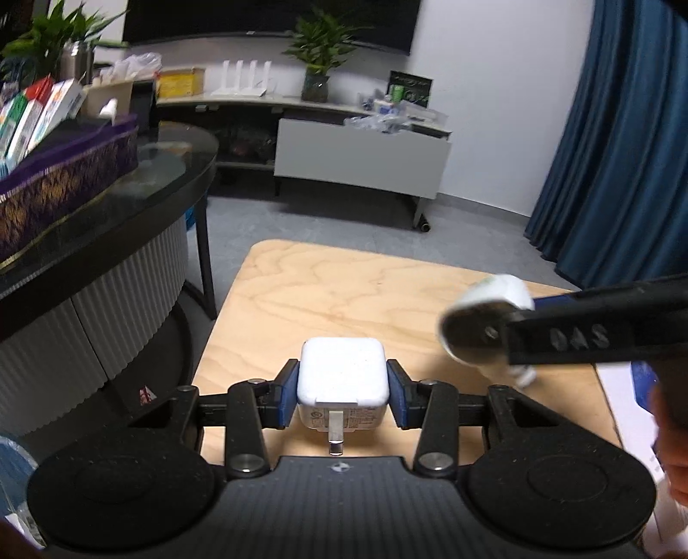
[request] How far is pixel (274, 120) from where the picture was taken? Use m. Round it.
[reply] 1.09
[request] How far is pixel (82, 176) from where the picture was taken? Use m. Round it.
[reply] 0.20
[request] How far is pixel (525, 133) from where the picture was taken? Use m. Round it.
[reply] 1.35
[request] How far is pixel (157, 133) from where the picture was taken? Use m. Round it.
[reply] 0.48
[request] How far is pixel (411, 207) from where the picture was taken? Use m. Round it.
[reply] 1.53
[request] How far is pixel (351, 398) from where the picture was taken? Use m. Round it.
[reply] 0.12
